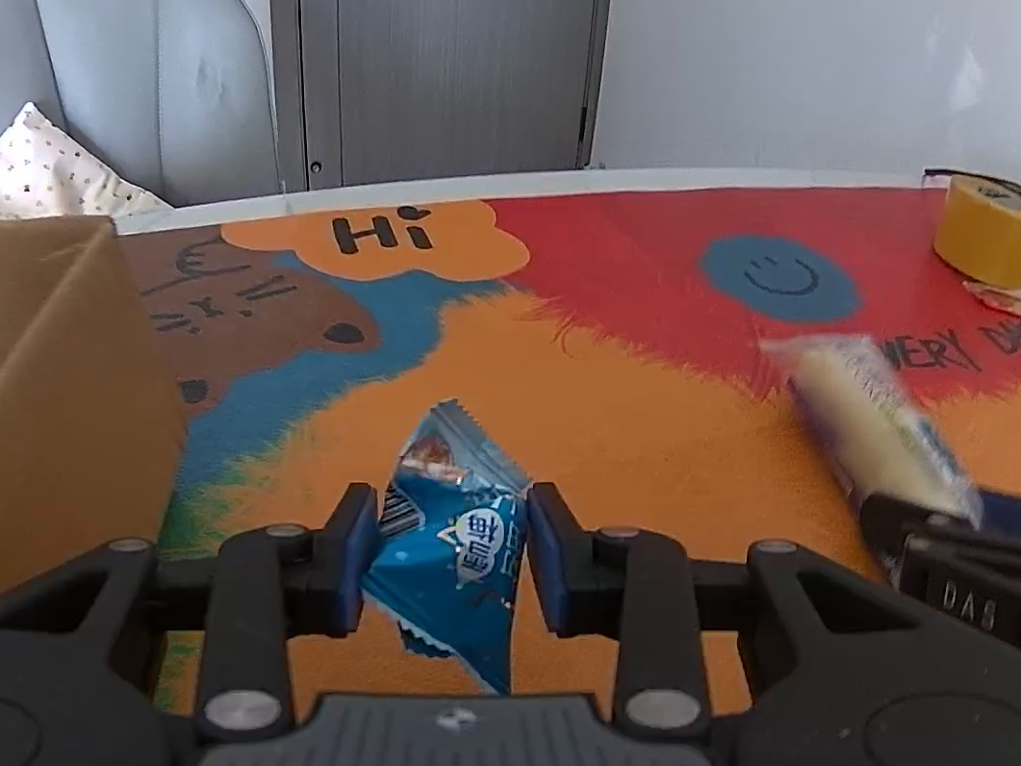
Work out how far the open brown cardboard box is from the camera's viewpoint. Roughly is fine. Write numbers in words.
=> thirteen centimetres
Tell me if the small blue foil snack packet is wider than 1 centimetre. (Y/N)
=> Y
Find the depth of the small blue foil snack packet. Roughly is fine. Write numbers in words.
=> thirteen centimetres
